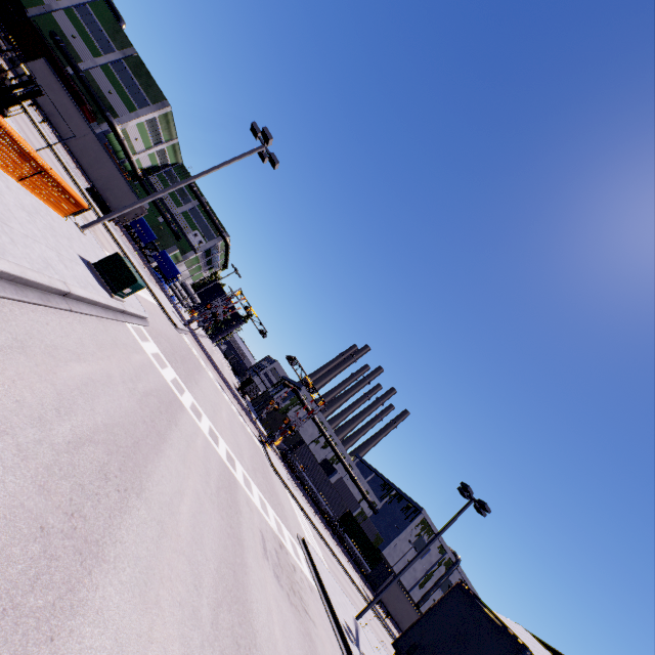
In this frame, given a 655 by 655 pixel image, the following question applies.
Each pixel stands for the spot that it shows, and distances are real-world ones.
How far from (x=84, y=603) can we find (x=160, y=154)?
223 ft

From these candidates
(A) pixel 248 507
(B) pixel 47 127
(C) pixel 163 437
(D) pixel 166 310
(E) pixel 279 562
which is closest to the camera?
(C) pixel 163 437

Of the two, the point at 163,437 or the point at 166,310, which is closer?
the point at 163,437

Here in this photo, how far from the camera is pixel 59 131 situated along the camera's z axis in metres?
30.1

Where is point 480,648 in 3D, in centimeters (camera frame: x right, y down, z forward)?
(408, 856, 874)

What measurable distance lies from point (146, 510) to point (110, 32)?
65477 mm

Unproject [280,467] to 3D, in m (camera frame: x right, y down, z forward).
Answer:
(-5.45, 16.36, 38.34)

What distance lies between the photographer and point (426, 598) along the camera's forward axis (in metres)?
59.3

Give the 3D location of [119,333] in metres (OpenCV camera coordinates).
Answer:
(-7.13, 0.19, 11.22)

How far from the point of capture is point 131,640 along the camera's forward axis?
12.1 feet

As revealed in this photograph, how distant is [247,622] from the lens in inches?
258

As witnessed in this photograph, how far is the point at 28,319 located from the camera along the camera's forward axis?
605cm

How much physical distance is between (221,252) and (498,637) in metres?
73.8

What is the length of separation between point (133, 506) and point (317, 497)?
47651 mm

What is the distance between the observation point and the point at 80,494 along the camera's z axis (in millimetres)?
4410

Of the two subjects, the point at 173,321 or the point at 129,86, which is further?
the point at 129,86

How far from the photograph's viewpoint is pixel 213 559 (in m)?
6.95

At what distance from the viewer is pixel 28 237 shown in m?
7.89

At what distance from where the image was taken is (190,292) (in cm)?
7444

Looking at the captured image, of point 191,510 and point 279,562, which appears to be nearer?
point 191,510

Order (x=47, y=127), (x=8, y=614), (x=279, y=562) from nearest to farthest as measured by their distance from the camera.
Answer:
1. (x=8, y=614)
2. (x=279, y=562)
3. (x=47, y=127)

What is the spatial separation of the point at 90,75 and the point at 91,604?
63.0 meters

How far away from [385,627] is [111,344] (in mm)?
42174
